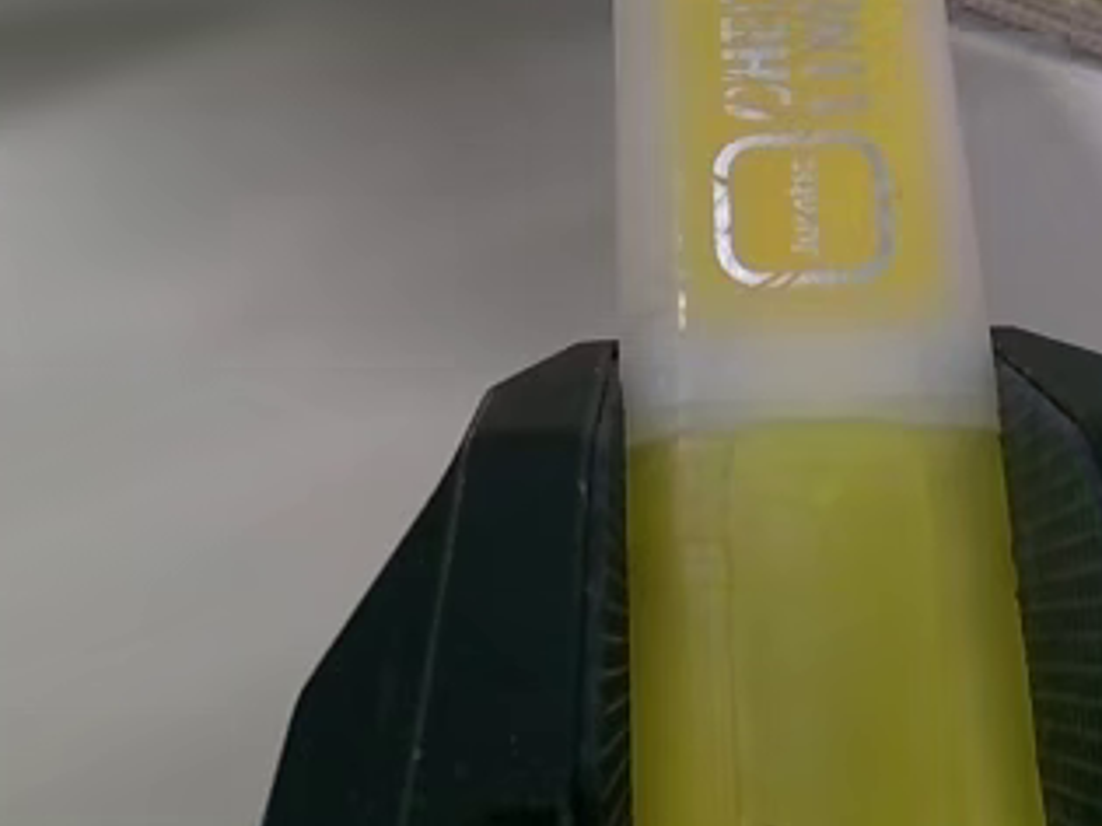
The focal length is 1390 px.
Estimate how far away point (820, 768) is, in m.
0.08
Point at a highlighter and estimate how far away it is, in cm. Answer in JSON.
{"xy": [837, 817], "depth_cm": 7.8}
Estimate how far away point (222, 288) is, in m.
0.18
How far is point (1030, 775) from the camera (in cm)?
7.8
